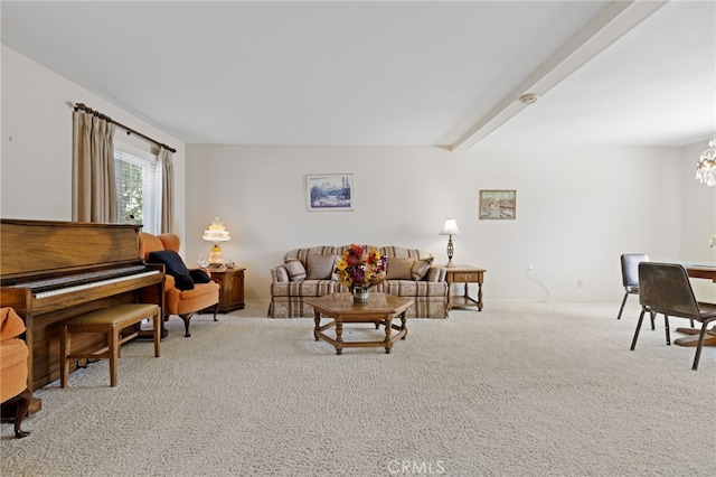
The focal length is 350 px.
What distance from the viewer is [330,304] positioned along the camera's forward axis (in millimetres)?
3373

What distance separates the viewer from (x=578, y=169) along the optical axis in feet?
18.6

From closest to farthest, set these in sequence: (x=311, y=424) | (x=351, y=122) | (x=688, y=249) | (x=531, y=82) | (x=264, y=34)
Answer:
(x=311, y=424), (x=264, y=34), (x=531, y=82), (x=351, y=122), (x=688, y=249)

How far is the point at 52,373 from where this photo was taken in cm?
257

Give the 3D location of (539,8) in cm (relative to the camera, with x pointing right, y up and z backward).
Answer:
(115, 146, -219)

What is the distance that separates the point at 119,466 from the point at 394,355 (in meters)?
2.09

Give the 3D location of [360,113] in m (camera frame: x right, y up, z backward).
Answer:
(0.03, 1.50, -4.16)

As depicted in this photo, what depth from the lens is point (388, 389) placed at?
2443mm

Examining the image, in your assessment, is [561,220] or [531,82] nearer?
[531,82]

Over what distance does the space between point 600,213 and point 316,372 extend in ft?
17.7

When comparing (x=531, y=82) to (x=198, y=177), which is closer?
(x=531, y=82)

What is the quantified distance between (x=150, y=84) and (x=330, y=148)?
110 inches

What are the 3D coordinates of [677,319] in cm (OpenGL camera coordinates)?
(420, -107, -454)

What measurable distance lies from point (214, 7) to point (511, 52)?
219 centimetres

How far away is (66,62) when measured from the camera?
2.94 m

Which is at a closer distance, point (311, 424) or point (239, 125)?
point (311, 424)

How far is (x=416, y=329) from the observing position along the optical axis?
3.99m

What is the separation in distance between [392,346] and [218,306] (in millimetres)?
2602

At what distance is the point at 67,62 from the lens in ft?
9.66

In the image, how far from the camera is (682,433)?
1904mm

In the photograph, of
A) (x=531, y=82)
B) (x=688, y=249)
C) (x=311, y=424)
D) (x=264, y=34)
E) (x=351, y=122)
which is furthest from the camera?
(x=688, y=249)

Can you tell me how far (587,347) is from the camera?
11.0 feet

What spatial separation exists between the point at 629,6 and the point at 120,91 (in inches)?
169
